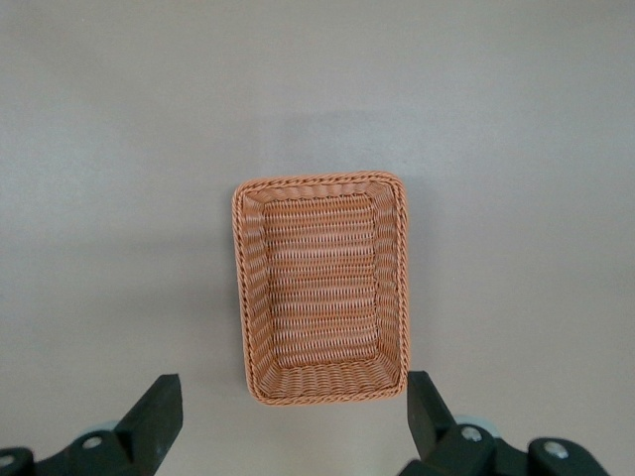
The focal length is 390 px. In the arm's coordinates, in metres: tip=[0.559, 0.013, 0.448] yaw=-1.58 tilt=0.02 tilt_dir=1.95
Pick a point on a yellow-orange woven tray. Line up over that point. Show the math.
Yellow-orange woven tray: pixel (320, 238)
Where the gripper would land: (314, 243)
Gap right in the picture ≈ 0.010 m
Gap up in the picture ≈ 0.008 m
Picture right, in the arm's axes = (cos(yaw), sin(yaw)) = (cos(-1.58), sin(-1.58)) = (-0.009, -1.000)
Picture up, in the arm's axes = (-sin(yaw), cos(yaw)) = (1.000, -0.009)
Move = gap right · picture right + gap up · picture up = 0.010 · (-0.009, -1.000) + 0.008 · (1.000, -0.009) = (0.008, -0.010) m
Goal = tip + move = (0.559, 0.013) + (0.008, -0.010) = (0.567, 0.003) m
Distance to move = √(0.008² + (-0.010)²) = 0.013 m
Lined up already (within 0.02 m)? 0.013 < 0.02, so yes
